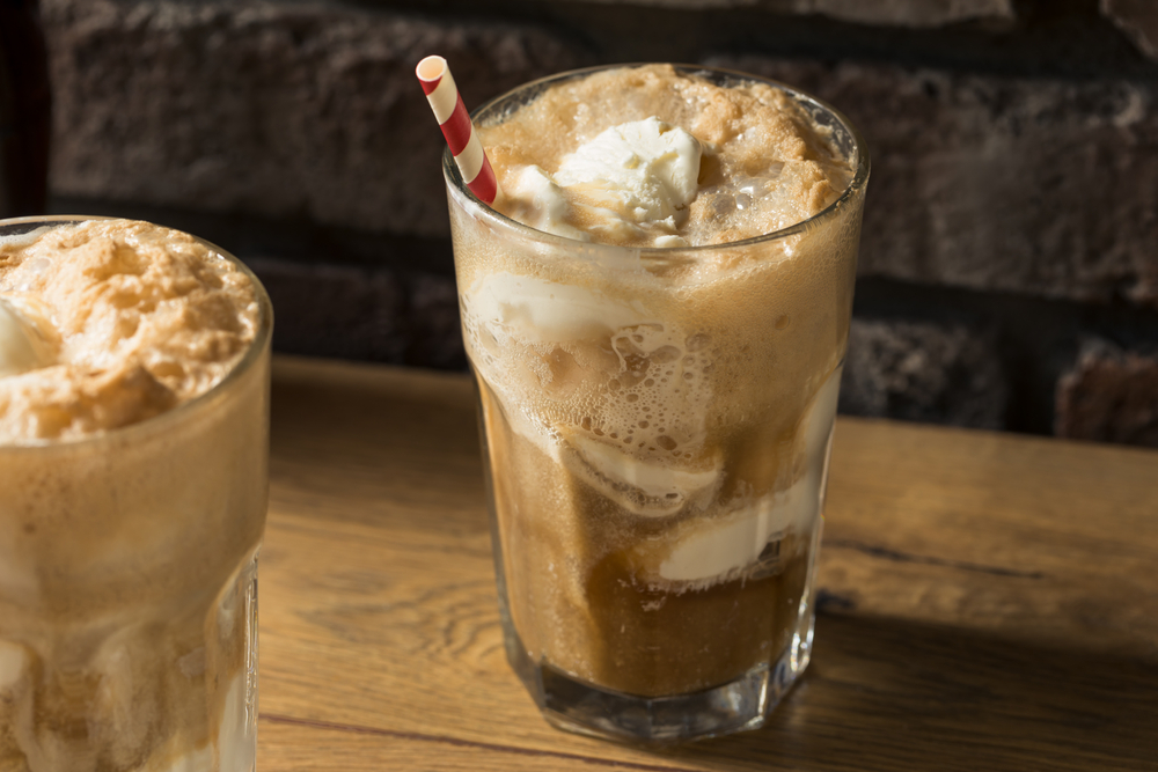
What's the depth to the vanilla ice cream scoop located at (616, 186)?
roughly 14.5 inches
How far does the glass rim located at (665, 250) lie from the point of view of this shot?
roughly 13.4 inches
I'd like to know which is nearer the camera: the second root beer float located at (657, 386) or the spot at (1069, 196).
the second root beer float located at (657, 386)
Of the spot at (104, 4) and the spot at (467, 556), which lies nearer to the camera?
the spot at (467, 556)
Find the distance between the creamy foam head located at (664, 159) and the red and white striped straw located at (457, 127).
roughly 1.8 inches
Camera distance of the creamy foam head located at (664, 159)?
roughly 14.6 inches
From this vantage point, how far off is the red and white striped straw located at (457, 127)?
roughly 14.1 inches
